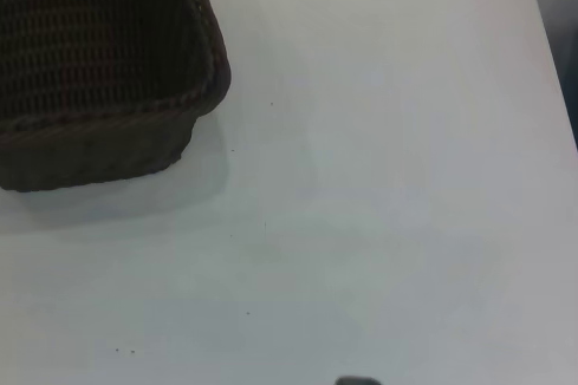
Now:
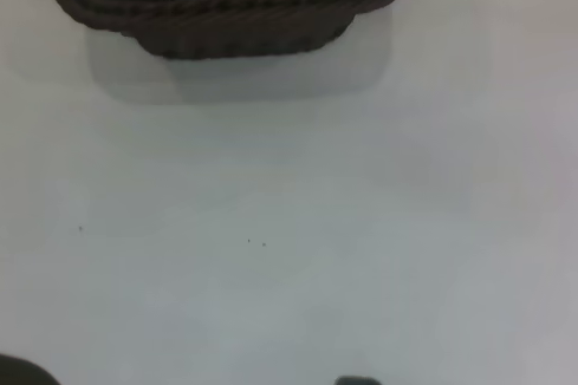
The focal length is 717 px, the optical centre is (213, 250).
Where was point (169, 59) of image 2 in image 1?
[22, 193]
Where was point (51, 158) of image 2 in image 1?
out of view
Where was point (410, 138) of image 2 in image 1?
[258, 239]
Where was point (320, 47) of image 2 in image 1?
[165, 171]
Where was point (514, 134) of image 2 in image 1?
[348, 225]
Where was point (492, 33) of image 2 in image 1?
[313, 147]
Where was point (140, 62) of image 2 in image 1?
out of view
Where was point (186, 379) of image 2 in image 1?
out of view
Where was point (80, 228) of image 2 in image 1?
out of view
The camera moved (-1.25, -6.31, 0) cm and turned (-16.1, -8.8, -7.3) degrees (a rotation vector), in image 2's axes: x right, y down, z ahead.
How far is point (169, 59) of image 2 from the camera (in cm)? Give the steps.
Same point in image 1: (22, 193)
Lens distortion: small
With the camera's turn undone = (22, 193) rotated by (16.1, 8.8, 7.3) degrees = (150, -34)
Shift in y = -34 - 59 = -93 px
Pixels from centre = -34 - 250 = -284 px
Depth = (focal length * move down - pixels from centre * move ahead) / shift = (717 * (-6.31) - (-284) * 0) / (-93) = (-4524.27 - 0) / (-93) = -4524.27 / (-93) = 48.6 cm
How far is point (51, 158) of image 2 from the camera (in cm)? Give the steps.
Same point in image 1: out of view, so can't triangulate
Depth by eye ~ 47.3 cm
